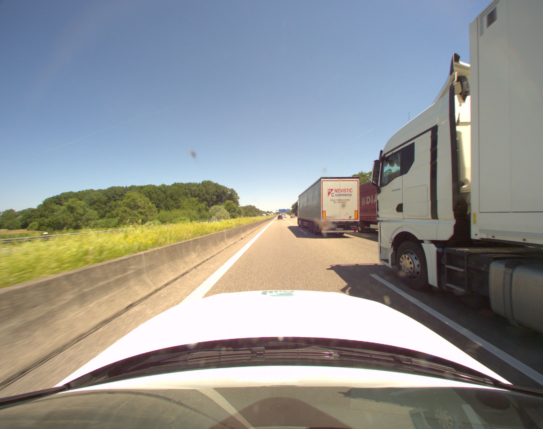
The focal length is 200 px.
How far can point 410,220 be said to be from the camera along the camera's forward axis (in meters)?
4.10

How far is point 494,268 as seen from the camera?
2498mm

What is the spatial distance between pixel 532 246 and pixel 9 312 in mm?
5408

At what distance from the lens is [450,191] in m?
3.14

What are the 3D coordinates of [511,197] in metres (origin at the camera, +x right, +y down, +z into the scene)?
(2.71, -0.18, 2.33)

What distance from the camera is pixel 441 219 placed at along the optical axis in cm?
332

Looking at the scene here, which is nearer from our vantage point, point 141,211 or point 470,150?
point 470,150

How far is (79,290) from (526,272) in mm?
5466

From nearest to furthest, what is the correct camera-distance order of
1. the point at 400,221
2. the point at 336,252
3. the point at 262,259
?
the point at 400,221 → the point at 262,259 → the point at 336,252

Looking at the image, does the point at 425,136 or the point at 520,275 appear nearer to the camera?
the point at 520,275

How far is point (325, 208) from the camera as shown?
12.1 meters

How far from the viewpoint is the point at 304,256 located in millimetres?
7729

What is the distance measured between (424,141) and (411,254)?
7.02 ft

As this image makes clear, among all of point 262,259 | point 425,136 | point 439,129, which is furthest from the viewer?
point 262,259

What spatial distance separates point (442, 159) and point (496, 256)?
5.24ft

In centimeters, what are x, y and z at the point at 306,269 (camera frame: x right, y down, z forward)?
(89, 161, 585)

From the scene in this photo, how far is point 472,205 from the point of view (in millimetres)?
2804

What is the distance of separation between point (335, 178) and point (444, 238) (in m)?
9.30

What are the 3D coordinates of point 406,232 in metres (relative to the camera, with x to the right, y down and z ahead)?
(2.73, 0.39, 4.24)

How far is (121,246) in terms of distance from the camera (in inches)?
173

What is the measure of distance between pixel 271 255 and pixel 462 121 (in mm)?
6727

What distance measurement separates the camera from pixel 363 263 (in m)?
6.51

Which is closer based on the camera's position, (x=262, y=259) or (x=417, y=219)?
(x=417, y=219)
